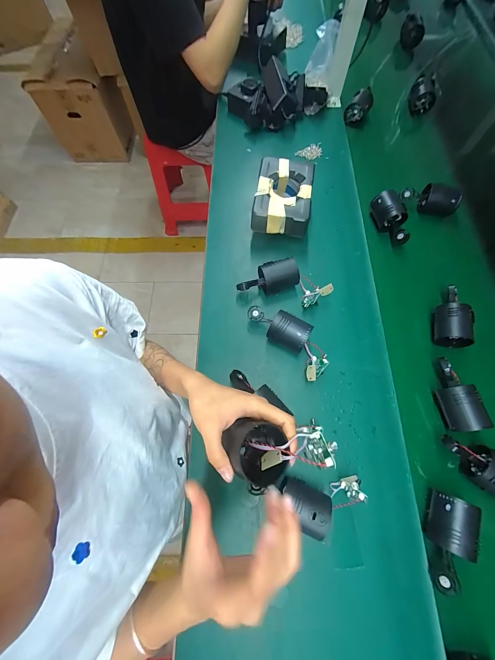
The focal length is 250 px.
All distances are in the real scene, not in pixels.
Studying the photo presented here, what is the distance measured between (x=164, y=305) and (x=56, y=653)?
1.243 m

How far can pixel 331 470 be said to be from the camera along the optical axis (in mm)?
395

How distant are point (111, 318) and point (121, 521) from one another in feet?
0.733

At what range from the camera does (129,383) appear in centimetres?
28.2

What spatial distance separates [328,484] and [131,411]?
0.309 metres

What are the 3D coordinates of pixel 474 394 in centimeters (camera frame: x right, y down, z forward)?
(35.4, 10.0, 39.4)

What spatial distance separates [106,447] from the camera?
244 mm

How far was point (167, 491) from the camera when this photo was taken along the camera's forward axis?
316 millimetres

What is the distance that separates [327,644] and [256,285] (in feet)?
1.712

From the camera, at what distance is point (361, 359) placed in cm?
45.7

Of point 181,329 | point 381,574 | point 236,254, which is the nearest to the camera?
point 381,574

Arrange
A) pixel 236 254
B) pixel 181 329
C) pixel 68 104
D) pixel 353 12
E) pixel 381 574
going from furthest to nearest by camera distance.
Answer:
pixel 68 104 → pixel 181 329 → pixel 353 12 → pixel 236 254 → pixel 381 574

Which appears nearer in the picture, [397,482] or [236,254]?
[397,482]

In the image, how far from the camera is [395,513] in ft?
1.230

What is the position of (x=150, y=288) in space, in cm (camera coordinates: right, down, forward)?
(-51.5, -22.2, 134.2)

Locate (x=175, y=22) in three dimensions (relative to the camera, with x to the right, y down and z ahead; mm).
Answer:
(-184, -791, 651)

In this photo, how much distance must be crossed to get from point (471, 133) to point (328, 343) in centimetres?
140.3

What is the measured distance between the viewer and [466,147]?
46.54 inches

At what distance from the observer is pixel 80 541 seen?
20.2 cm

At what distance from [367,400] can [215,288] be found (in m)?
0.350

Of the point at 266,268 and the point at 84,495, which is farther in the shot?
the point at 266,268

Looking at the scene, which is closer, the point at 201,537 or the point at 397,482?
the point at 201,537

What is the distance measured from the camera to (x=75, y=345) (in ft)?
0.792
